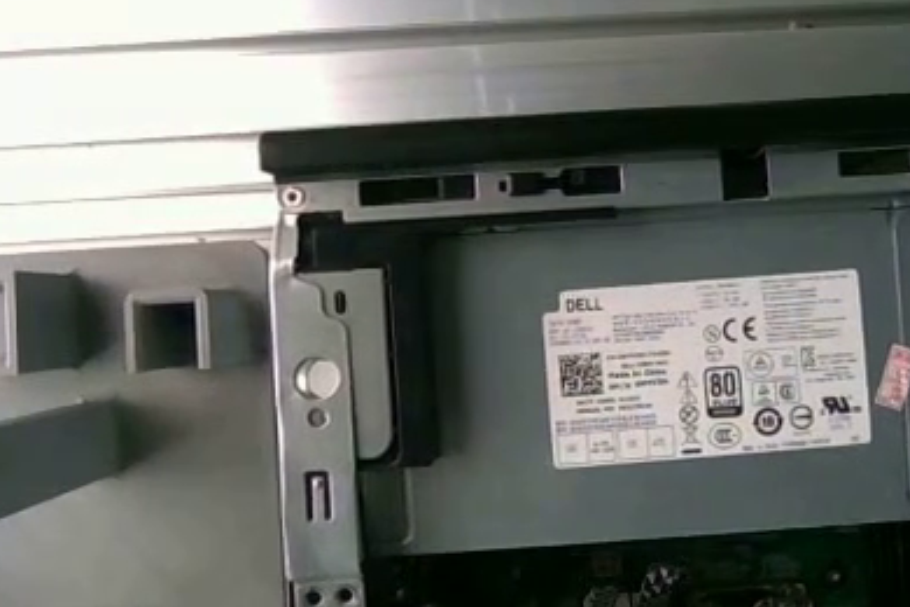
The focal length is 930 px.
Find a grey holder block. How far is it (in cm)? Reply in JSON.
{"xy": [180, 328], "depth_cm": 35.4}
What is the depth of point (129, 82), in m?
0.379
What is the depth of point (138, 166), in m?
0.378
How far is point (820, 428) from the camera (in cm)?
22.4
